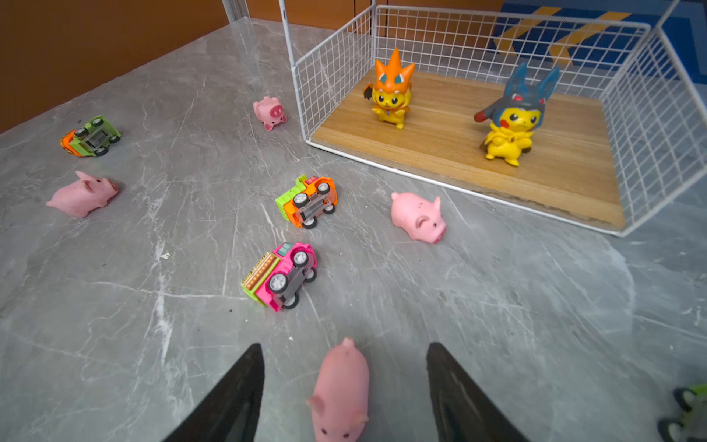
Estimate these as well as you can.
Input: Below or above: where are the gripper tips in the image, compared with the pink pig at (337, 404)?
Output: above
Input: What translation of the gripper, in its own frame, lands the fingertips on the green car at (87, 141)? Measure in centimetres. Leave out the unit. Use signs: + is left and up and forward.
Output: (30.5, 2.5, 24.3)
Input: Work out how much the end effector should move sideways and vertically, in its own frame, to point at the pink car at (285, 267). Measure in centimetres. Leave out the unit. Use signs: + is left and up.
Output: (3.9, -2.2)
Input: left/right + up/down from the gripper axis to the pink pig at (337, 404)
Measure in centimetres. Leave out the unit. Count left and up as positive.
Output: (0.3, -5.2)
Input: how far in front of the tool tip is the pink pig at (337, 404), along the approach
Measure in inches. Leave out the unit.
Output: 0.4
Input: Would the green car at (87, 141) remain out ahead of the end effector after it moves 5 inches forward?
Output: yes
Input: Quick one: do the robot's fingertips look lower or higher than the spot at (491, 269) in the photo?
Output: lower
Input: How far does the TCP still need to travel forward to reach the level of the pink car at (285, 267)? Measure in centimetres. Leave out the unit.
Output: 7.8
